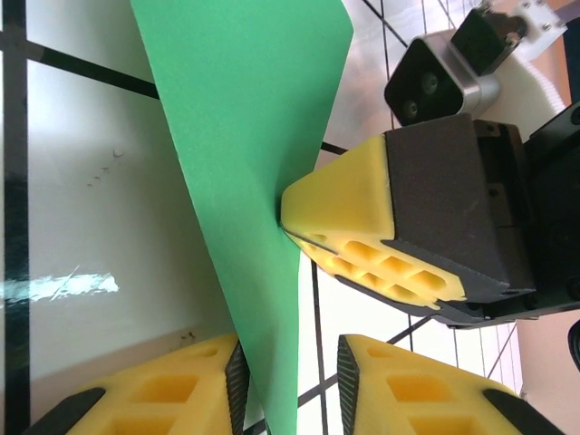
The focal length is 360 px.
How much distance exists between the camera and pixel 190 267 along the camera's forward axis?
0.325 feet

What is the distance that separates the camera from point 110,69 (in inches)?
3.37

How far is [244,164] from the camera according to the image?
0.113 meters

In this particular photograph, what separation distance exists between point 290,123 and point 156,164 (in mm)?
60

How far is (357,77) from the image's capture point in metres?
0.196

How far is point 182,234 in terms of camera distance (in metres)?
0.098

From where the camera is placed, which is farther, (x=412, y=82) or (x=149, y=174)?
(x=412, y=82)

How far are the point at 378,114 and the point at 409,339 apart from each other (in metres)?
0.137

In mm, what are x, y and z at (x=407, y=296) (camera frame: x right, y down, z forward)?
(43, 28, 130)

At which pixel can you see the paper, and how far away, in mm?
(273, 354), 113 mm

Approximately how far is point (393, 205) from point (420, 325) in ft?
0.531

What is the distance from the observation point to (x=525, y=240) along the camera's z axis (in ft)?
0.370

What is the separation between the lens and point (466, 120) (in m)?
0.115

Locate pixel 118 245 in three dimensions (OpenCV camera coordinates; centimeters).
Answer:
(-4.0, 0.6, 8.3)

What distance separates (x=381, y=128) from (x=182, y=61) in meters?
0.145

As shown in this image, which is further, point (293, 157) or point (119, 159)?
point (293, 157)

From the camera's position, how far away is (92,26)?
8.3 centimetres
